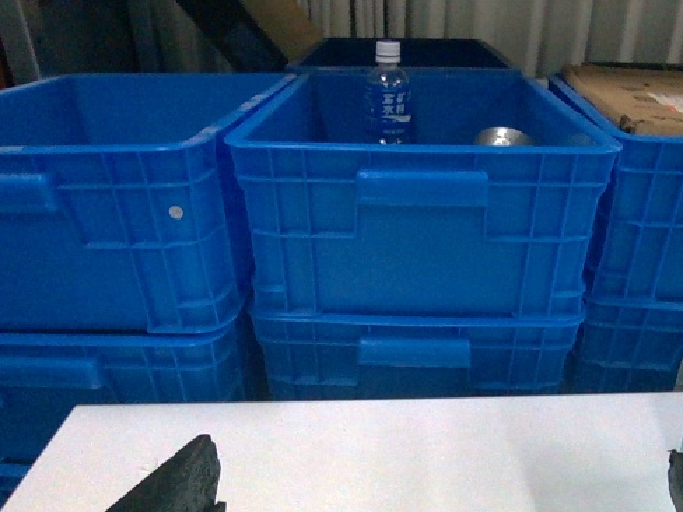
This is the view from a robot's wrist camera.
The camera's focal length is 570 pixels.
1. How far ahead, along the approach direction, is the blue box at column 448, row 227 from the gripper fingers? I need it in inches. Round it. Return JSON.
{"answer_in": 15}
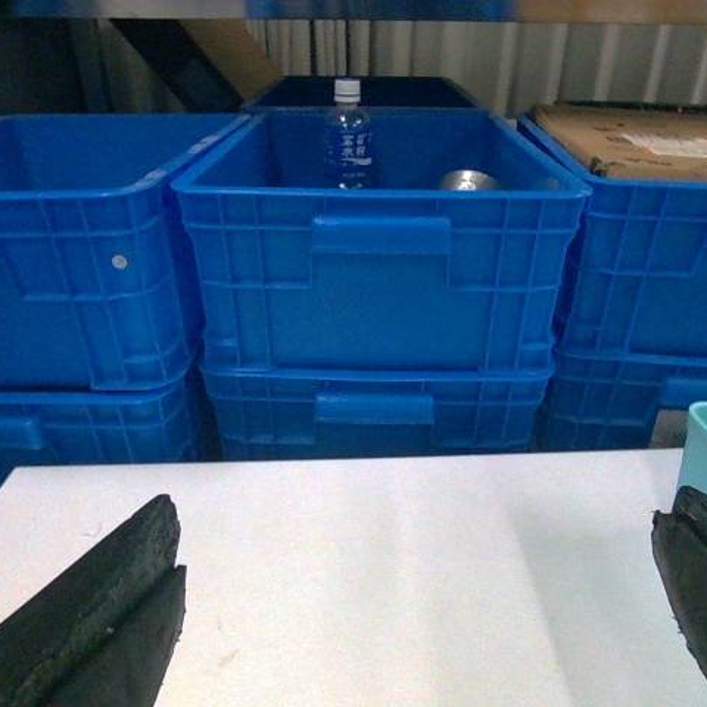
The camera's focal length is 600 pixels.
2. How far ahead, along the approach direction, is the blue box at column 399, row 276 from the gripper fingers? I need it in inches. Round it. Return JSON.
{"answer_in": 14}
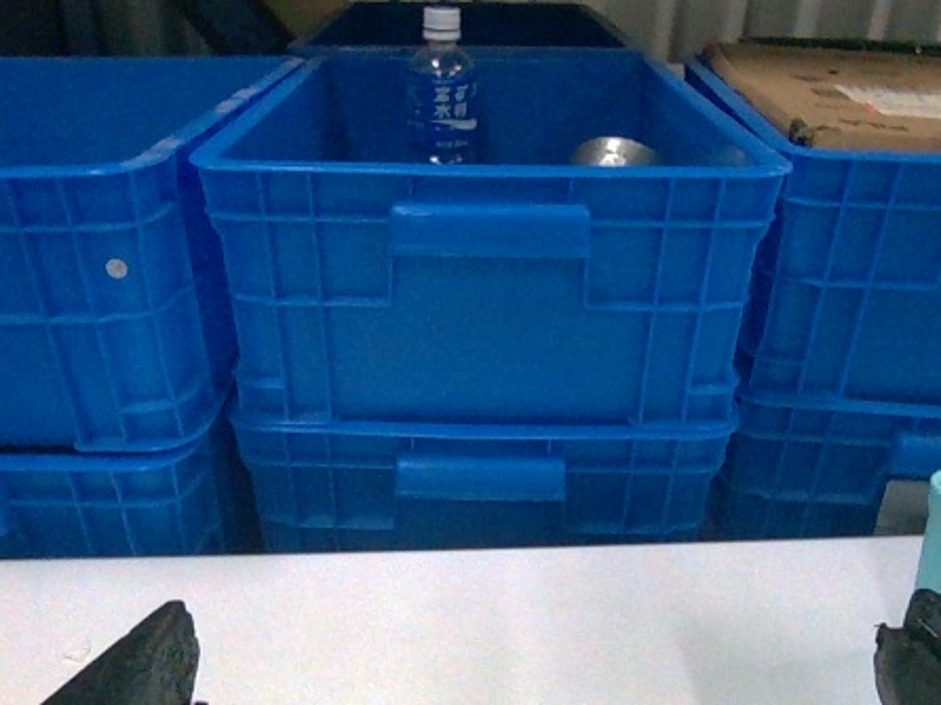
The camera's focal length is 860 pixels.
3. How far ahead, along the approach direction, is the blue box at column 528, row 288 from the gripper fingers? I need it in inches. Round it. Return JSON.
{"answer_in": 15}
